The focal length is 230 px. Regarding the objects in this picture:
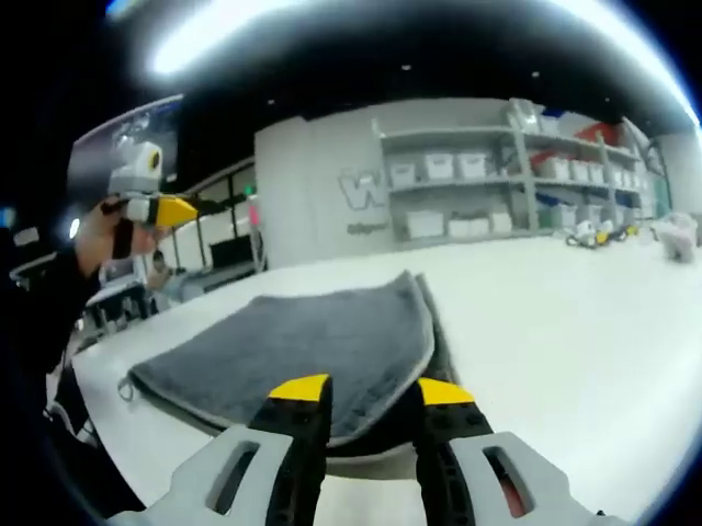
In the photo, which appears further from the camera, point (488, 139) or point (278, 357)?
point (488, 139)

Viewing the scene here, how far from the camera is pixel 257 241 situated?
270.9 cm

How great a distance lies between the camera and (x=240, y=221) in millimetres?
3553

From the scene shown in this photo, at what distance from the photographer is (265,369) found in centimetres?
20.1

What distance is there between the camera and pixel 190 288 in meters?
1.878

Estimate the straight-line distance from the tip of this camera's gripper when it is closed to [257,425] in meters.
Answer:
0.081

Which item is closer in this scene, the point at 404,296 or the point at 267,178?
the point at 404,296

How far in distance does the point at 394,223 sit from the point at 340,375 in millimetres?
2661

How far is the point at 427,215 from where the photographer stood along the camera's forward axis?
229.3 centimetres

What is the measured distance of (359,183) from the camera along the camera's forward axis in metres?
2.705

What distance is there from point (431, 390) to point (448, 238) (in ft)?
7.686

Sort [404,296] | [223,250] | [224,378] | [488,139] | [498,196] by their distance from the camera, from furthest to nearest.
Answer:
[223,250] → [498,196] → [488,139] → [404,296] → [224,378]

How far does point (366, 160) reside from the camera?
2.646 m

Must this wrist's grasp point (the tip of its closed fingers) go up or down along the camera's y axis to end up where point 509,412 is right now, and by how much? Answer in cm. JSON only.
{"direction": "down", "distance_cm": 3.6}

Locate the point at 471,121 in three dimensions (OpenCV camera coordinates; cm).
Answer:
(135.5, -197.4, 233.0)

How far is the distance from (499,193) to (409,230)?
4.336 feet

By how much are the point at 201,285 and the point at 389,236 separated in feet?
7.189

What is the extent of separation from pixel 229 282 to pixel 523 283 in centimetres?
273.7

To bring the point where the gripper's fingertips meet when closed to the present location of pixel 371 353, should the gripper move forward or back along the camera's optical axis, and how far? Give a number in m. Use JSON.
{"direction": "forward", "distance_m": 0.080}

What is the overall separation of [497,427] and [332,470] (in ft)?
0.329

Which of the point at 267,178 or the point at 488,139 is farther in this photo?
the point at 267,178

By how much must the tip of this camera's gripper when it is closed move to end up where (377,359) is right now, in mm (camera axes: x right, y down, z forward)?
(-1, 20, 65)

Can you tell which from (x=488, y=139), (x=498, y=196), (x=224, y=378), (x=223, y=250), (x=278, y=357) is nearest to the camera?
(x=224, y=378)

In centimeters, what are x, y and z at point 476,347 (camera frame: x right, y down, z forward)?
(10.7, 7.3, 20.0)

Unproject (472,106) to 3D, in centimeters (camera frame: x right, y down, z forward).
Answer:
(140.5, -221.5, 228.1)

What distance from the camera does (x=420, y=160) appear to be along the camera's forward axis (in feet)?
8.256

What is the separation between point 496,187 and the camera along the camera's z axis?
2.433 m
